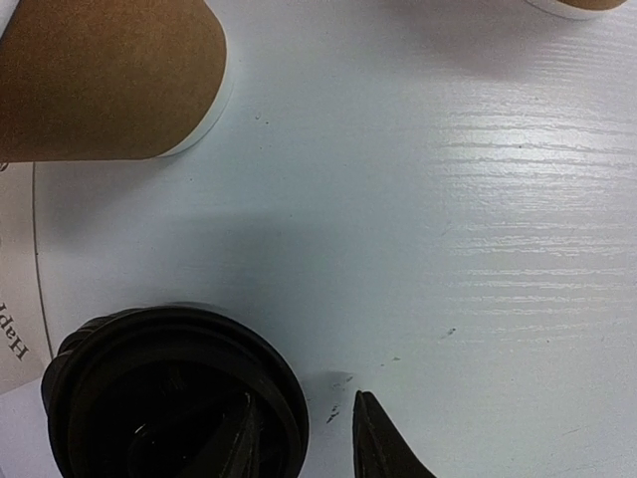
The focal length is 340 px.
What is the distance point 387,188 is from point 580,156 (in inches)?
2.74

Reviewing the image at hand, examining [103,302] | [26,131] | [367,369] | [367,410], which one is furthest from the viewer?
[103,302]

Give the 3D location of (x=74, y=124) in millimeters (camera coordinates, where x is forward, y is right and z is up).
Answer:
(62, -54, 25)

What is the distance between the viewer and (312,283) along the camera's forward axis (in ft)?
0.37

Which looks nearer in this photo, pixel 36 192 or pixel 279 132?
pixel 279 132

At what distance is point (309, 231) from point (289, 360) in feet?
0.16

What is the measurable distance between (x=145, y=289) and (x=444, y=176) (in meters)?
0.12

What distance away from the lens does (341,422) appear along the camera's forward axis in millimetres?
114

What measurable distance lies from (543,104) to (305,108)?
82 millimetres

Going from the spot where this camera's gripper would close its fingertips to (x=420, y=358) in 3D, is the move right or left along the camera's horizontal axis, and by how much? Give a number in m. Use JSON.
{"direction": "right", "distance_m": 0.038}

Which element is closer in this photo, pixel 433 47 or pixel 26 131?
pixel 26 131

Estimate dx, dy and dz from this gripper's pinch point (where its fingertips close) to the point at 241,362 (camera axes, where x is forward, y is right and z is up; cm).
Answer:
(0.4, -2.0, 1.3)

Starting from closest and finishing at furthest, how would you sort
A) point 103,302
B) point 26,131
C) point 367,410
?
1. point 26,131
2. point 367,410
3. point 103,302

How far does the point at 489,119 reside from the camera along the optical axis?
94 mm

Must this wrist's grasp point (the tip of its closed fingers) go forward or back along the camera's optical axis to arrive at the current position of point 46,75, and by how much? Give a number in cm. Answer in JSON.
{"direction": "back", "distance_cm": 4.8}

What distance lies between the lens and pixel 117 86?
0.06 metres

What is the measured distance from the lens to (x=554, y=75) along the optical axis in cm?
8.6

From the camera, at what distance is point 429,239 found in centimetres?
10.2

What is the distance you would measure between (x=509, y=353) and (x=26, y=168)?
24.8 centimetres

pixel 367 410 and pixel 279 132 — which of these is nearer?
pixel 367 410

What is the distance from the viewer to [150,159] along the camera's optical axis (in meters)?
0.13

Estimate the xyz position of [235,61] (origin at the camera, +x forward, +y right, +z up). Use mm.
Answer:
(114, -28, 65)

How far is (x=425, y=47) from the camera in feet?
0.32

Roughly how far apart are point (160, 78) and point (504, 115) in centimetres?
10.3

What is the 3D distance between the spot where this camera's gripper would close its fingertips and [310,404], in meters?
0.03

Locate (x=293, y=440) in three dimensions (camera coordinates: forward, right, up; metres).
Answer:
(0.095, -0.005, -0.067)

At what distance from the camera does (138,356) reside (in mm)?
90
